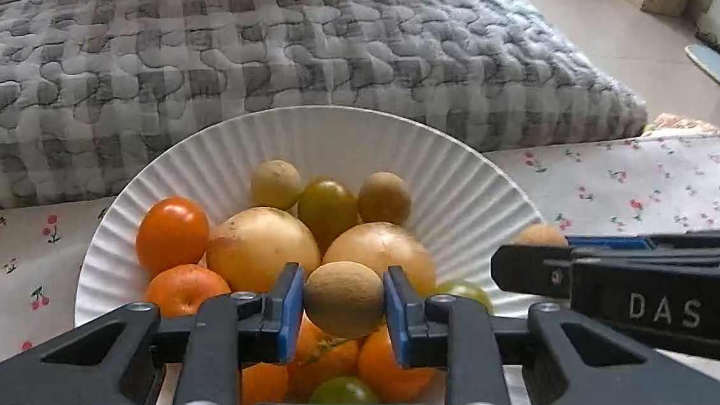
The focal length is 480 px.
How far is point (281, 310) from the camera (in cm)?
11.2
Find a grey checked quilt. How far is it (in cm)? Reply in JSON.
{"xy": [36, 100], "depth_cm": 22.3}
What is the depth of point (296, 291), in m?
0.126
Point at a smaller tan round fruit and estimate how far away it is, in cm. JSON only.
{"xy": [344, 295], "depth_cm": 14.1}
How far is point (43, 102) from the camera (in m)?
0.224
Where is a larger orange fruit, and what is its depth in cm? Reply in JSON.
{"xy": [323, 356], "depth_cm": 16.7}
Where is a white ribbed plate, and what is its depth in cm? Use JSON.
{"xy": [468, 207], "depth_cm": 23.1}
